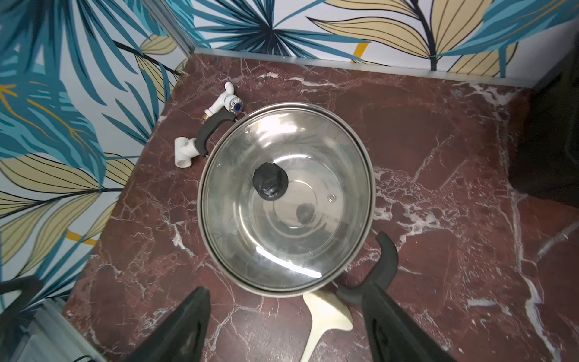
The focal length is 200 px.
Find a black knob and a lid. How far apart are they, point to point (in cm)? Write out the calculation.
Black knob: pixel (270, 181), depth ≈ 25.2 cm
Lid: pixel (300, 156), depth ≈ 38.3 cm
Gap across the image ≈ 6.4 cm
Depth gap = 38.3 − 25.2 = 13.1 cm
Total distance = √(gap across the image² + depth gap²) = √(6.4² + 13.1²) = 14.6 cm
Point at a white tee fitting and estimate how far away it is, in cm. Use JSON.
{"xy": [185, 151], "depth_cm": 46.3}
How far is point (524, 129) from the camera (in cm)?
32.8
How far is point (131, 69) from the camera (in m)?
0.53
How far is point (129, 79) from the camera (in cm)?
53.1
